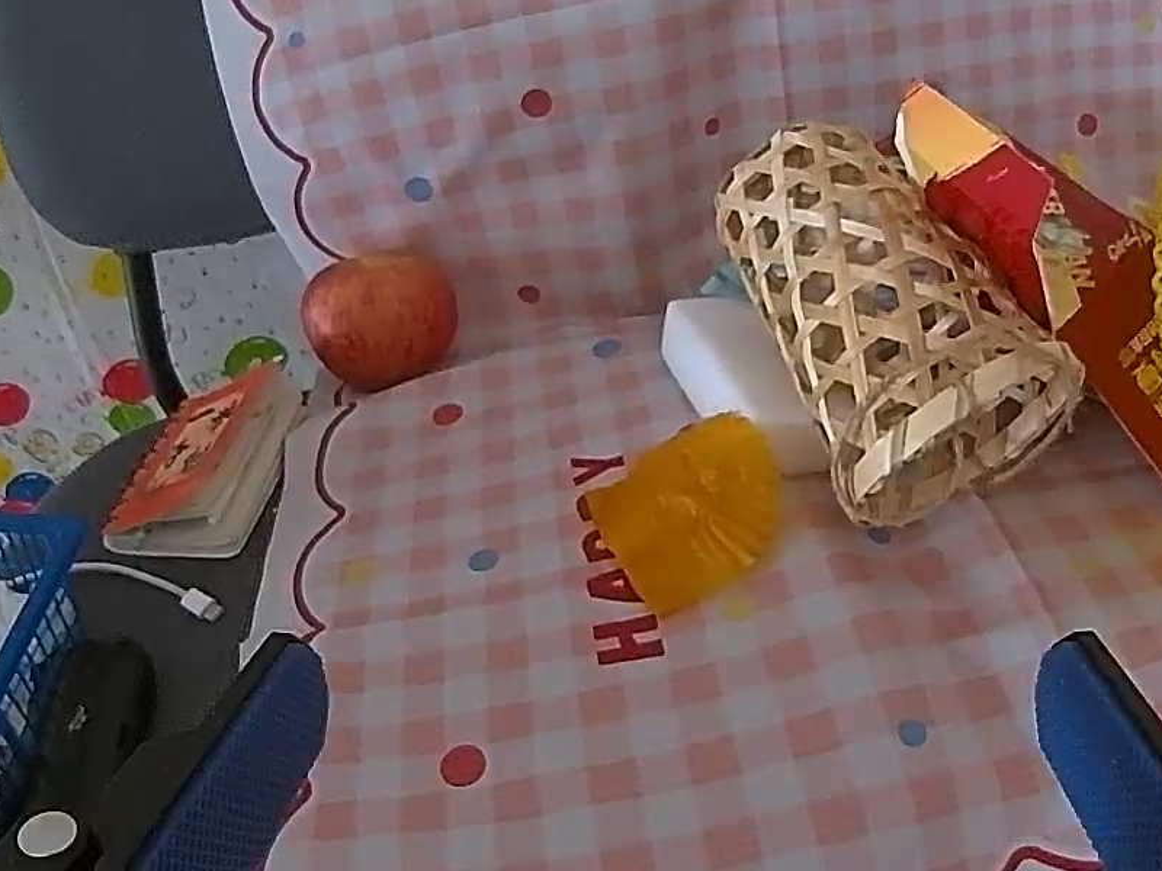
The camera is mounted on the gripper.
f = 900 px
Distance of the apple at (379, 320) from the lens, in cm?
Approximately 42.6 centimetres.
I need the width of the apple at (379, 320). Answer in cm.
I'd say 8.2 centimetres.
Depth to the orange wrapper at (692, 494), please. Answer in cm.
Estimated at 31.6 centimetres.
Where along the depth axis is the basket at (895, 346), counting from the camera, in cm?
27.4 centimetres from the camera.
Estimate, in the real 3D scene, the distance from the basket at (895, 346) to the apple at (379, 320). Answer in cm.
About 26.4 centimetres apart.
